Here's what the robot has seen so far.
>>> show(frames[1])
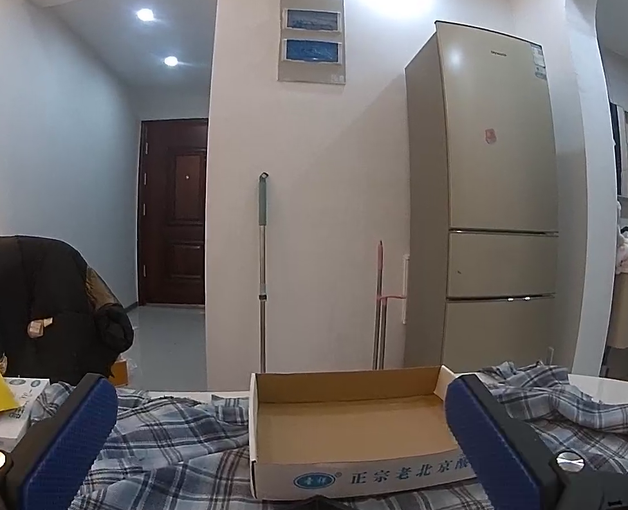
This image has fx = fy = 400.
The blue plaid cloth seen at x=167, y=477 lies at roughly 0.3 meters from the camera.
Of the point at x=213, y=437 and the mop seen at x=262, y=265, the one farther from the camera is the mop seen at x=262, y=265.
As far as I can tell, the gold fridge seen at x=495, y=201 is 1.4 meters from the camera.
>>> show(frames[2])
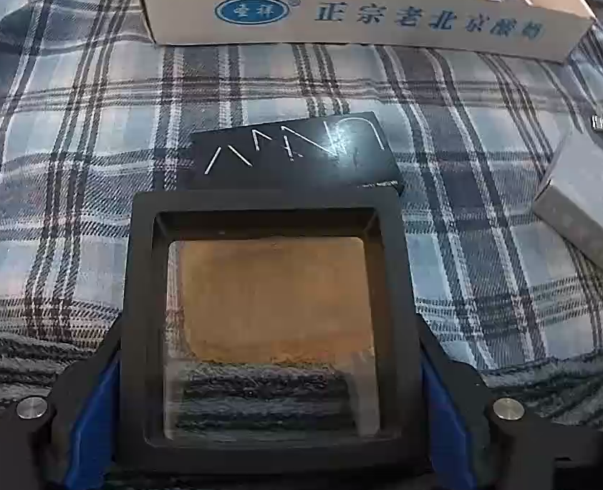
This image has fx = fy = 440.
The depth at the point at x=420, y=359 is 0.1 meters.
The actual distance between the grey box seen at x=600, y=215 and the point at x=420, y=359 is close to 0.1 meters.
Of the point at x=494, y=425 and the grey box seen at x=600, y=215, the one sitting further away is the grey box seen at x=600, y=215.
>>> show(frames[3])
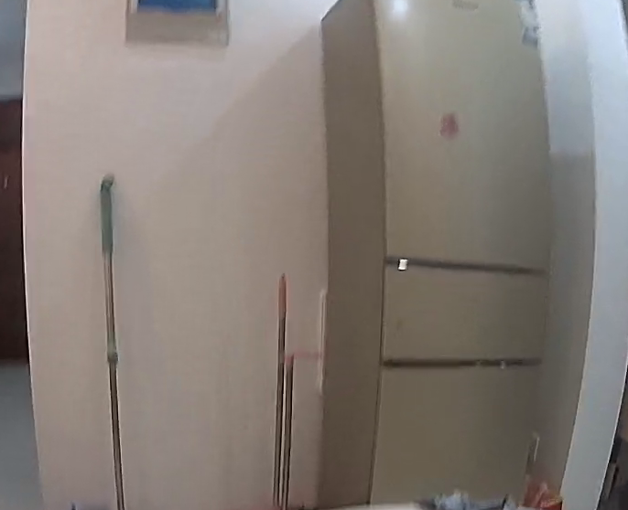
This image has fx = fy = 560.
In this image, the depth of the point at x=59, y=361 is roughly 1.6 meters.
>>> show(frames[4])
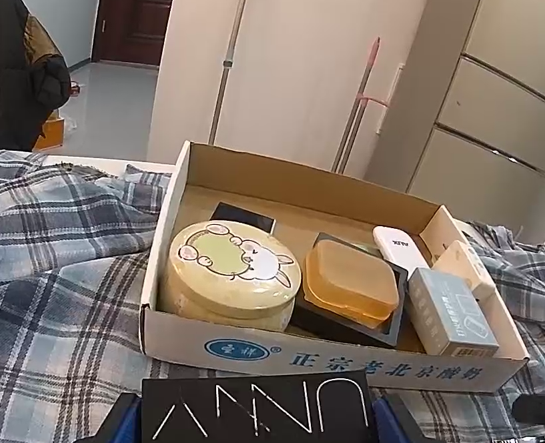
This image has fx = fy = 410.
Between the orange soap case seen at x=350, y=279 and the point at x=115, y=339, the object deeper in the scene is the orange soap case seen at x=350, y=279.
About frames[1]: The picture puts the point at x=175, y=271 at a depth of 4.3 meters.
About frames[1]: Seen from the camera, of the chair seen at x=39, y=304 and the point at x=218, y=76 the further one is the point at x=218, y=76.
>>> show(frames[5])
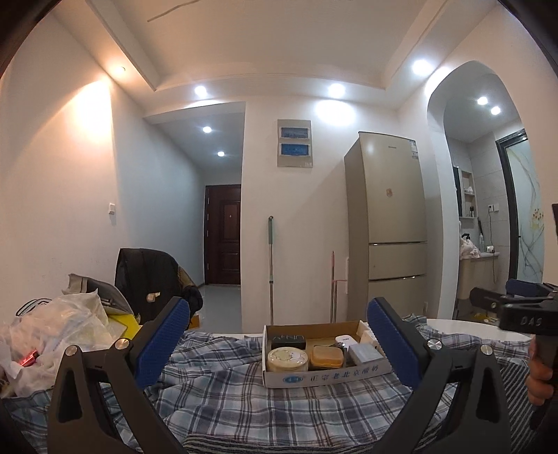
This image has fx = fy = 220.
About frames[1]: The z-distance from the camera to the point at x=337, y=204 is 1.8 meters.
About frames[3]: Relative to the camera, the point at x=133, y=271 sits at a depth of 1.7 meters.
